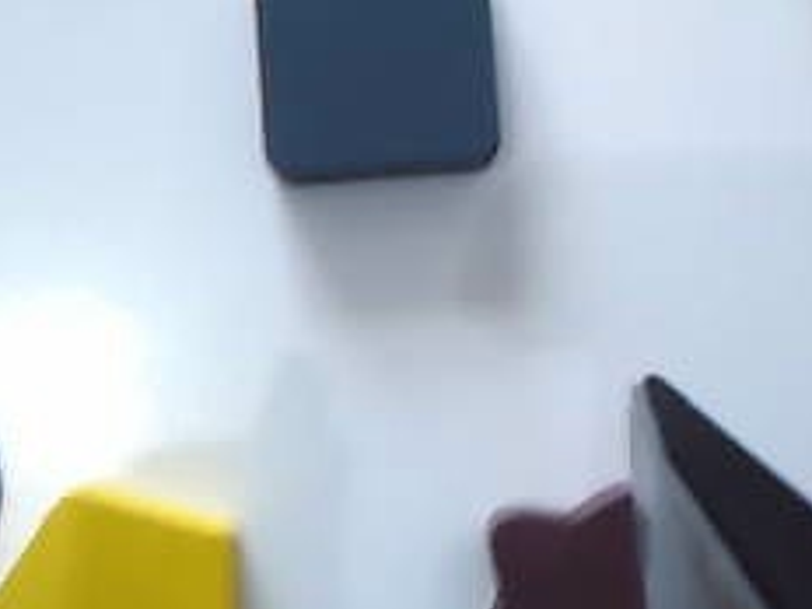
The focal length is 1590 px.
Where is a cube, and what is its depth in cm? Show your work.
Pixel: (376, 61)
Opposite edges: (260, 67), (494, 50)
Span in pixels = sqrt((494 - 260)**2 + (67 - 50)**2) = 235 px
Actual span ~ 3.5 cm
Depth = focal length * actual span / span in pixels = 1590 * 3.5 / 235 = 23.7 cm
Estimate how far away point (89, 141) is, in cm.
24.7
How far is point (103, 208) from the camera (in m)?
0.245
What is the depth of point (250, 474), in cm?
23.3
